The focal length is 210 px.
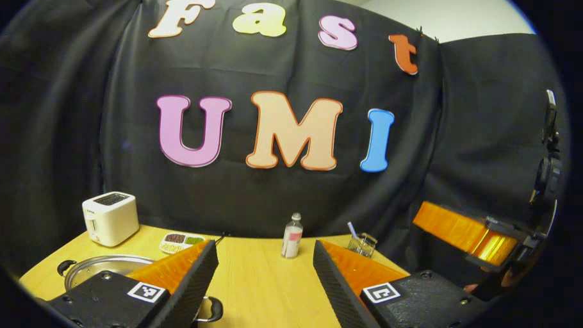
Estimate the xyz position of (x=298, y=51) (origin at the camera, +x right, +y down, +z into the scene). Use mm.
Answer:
(41, -510, 710)

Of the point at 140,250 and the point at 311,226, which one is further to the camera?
the point at 311,226

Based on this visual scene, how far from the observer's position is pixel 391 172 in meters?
0.819

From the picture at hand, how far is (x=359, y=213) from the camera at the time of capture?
2.775 feet

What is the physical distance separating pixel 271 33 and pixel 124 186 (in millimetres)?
966

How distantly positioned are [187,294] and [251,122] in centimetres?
69.5

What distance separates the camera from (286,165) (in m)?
0.752

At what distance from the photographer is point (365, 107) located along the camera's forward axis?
772mm

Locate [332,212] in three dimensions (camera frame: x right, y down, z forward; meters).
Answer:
(0.173, 0.229, 0.824)

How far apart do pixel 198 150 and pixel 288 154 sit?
334mm

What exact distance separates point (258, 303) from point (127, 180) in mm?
733

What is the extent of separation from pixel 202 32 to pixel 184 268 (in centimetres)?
93.1

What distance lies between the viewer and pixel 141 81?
61.5 centimetres

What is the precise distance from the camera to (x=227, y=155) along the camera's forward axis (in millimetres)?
719

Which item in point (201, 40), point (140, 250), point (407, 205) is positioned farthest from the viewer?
point (407, 205)

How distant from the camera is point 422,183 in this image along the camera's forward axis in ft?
2.823

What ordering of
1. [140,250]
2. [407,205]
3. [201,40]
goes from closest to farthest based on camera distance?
1. [140,250]
2. [201,40]
3. [407,205]

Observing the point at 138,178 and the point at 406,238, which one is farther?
the point at 406,238

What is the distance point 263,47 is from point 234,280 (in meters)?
0.929

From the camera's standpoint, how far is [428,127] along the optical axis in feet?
2.579

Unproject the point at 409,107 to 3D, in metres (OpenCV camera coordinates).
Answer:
(0.560, -0.286, 0.808)

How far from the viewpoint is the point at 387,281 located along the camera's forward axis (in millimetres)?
83

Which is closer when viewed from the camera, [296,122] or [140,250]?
[140,250]
